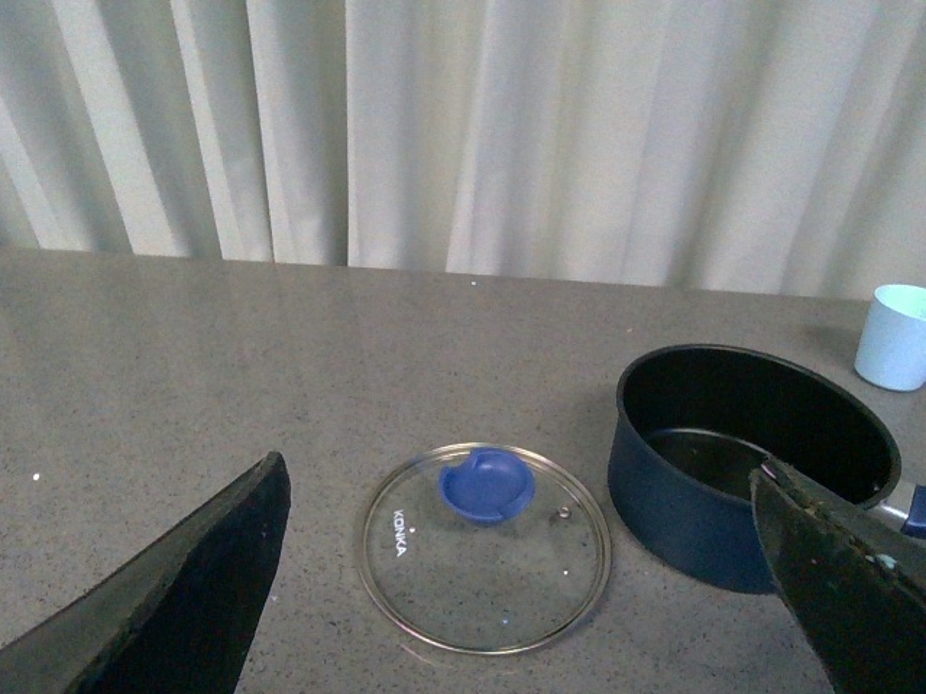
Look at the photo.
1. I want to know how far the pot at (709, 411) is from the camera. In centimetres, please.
That's 46.7 cm.
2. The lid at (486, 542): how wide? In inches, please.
Somewhere near 6.4 in.
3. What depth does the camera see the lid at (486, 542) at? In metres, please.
Somewhere near 0.383 m.
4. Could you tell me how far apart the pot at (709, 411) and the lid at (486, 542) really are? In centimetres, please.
It's about 21.7 cm.
